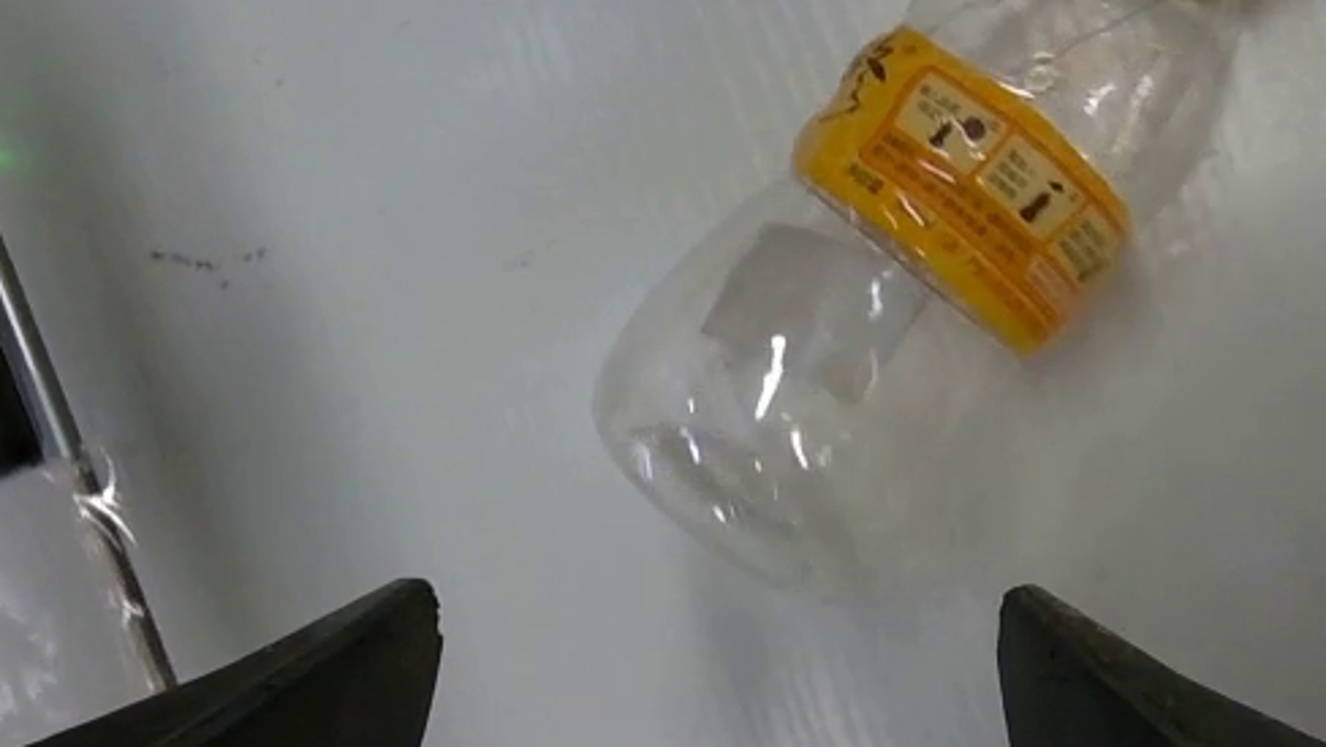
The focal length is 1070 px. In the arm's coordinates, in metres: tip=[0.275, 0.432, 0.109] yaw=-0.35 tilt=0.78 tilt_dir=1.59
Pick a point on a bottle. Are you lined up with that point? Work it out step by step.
Bottle: pixel (800, 389)
Spot straight below the gripper: (866, 503)
Offset right in the picture ≈ -0.015 m
Offset up in the picture ≈ 0.023 m
Picture right, in the arm's axes = (cos(yaw), sin(yaw)) = (cos(-0.35), sin(-0.35)) = (0.939, -0.343)
Picture up, in the arm's axes = (-sin(yaw), cos(yaw)) = (0.343, 0.939)
Move = offset right · picture right + offset up · picture up = -0.015 · (0.939, -0.343) + 0.023 · (0.343, 0.939) = (-0.006, 0.027) m
New position = tip + move = (0.275, 0.432) + (-0.006, 0.027) = (0.269, 0.459) m
Length of the move = √((-0.006)² + 0.027²) = 0.028 m
Lined up (within 0.02 m)? 0.028 ≥ 0.02, so no
